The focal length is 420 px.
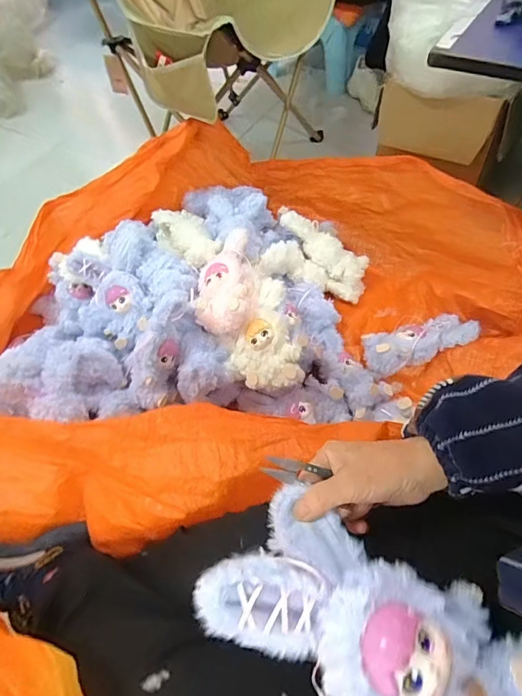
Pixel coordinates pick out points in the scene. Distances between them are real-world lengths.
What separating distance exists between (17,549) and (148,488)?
11.05 inches

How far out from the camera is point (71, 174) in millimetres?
1320

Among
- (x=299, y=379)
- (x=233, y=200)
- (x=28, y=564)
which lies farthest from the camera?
(x=233, y=200)

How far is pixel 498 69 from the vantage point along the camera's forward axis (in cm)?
47.9

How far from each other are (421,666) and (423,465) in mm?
127

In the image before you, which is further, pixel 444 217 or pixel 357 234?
pixel 357 234

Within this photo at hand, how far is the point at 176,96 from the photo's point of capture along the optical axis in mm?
934

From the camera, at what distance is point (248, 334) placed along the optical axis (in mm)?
757

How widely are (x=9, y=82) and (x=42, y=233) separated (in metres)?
1.044

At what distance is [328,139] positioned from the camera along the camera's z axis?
1384mm

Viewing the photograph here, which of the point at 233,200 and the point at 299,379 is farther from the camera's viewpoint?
the point at 233,200

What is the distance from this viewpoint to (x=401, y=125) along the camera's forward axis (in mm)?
1006

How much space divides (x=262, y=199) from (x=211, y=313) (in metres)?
0.399

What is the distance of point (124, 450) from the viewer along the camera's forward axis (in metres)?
0.493

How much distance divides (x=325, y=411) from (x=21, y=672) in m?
0.560

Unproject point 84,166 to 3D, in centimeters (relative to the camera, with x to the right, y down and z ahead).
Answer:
(-57.3, -58.8, 137.0)

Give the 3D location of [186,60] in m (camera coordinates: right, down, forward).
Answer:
(-0.150, -0.581, 0.853)

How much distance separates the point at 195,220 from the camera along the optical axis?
39.51 inches

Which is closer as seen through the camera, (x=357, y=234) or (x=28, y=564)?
(x=28, y=564)

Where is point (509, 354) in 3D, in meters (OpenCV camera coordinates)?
(0.457, 0.012, 0.776)

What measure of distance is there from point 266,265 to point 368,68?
918 millimetres

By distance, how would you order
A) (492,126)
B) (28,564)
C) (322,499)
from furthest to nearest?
(492,126)
(28,564)
(322,499)

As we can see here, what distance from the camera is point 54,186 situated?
127.3 cm
